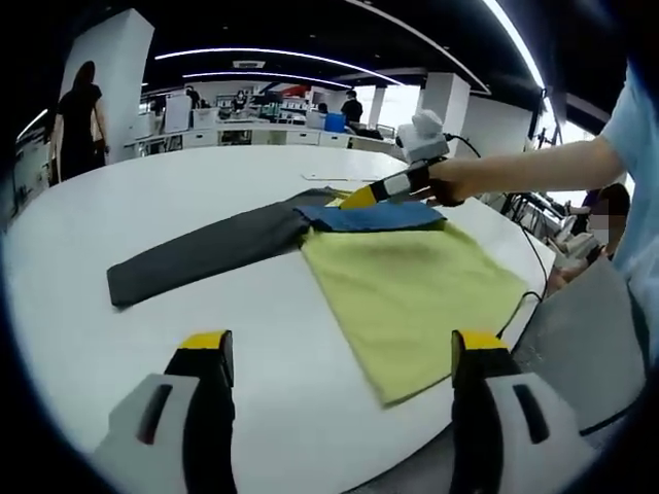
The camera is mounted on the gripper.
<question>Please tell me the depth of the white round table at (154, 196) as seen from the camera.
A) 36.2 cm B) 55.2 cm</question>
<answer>A) 36.2 cm</answer>
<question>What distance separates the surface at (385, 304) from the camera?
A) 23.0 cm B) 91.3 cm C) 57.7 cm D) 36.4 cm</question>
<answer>A) 23.0 cm</answer>
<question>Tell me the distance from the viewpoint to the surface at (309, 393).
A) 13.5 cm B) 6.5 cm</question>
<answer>A) 13.5 cm</answer>
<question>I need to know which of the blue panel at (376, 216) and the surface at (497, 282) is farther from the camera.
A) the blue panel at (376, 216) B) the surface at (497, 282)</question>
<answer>A) the blue panel at (376, 216)</answer>
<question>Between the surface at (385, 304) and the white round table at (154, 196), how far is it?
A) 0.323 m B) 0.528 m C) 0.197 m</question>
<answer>B) 0.528 m</answer>
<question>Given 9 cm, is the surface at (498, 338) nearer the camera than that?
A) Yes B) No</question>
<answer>B) No</answer>
